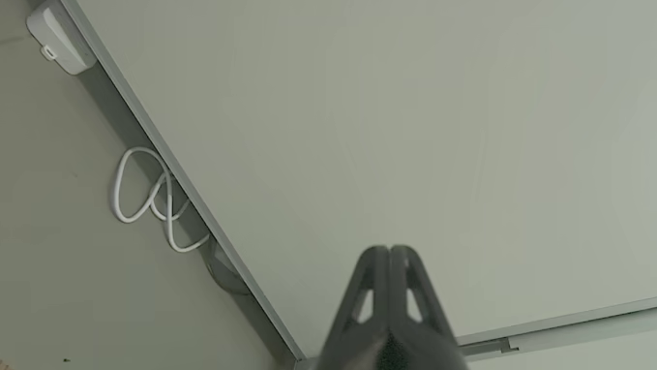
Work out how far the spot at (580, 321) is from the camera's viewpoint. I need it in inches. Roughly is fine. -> 32 in
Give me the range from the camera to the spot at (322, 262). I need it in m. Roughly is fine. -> 0.85 m
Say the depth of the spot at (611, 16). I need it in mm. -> 574 mm
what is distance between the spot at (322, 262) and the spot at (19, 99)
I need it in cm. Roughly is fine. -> 49 cm
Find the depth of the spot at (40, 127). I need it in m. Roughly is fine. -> 0.69 m
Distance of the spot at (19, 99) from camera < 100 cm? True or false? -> True
